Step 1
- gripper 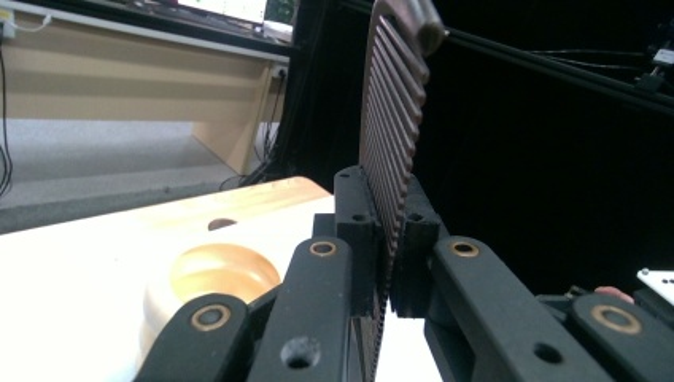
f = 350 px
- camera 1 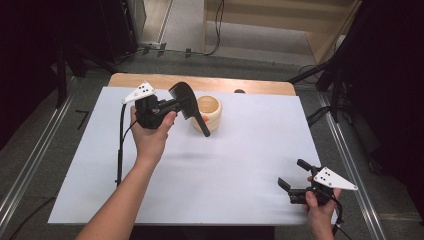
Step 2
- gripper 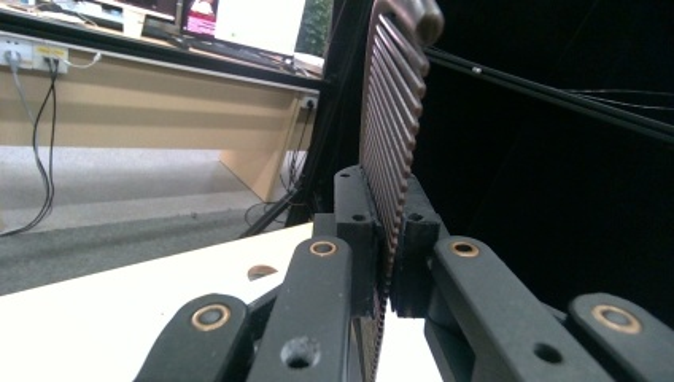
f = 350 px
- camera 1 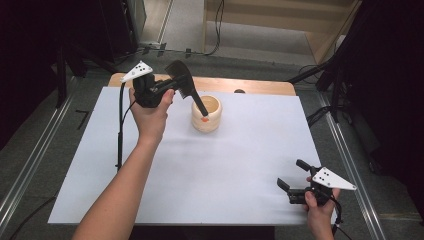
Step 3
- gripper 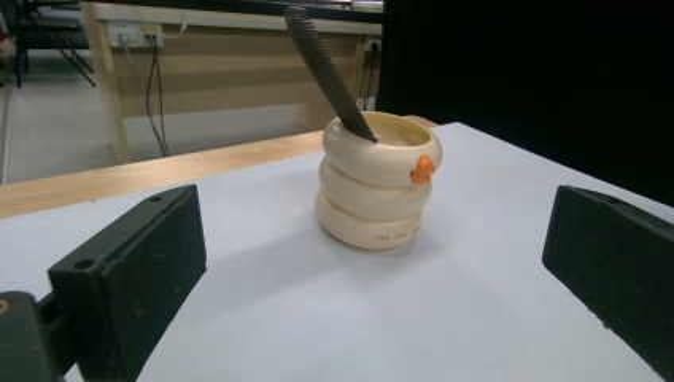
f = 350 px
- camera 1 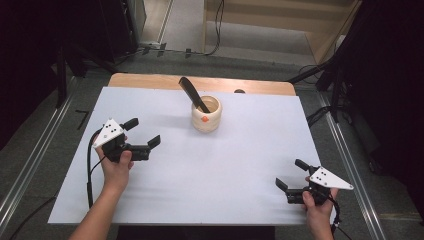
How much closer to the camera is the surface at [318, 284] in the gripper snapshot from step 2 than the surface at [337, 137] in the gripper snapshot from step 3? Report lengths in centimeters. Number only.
21.4
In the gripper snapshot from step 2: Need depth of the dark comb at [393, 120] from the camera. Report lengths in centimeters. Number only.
8.0
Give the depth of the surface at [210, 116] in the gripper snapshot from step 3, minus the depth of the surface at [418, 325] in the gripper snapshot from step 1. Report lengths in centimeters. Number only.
193.8
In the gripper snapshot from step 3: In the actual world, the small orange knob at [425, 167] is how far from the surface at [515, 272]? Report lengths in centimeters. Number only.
14.1
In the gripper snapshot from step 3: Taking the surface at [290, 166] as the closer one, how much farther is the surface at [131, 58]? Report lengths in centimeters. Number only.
84.2
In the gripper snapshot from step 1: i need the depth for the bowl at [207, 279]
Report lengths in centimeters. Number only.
27.2
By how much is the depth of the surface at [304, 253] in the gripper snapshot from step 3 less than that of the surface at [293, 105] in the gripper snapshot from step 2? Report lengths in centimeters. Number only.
154.4
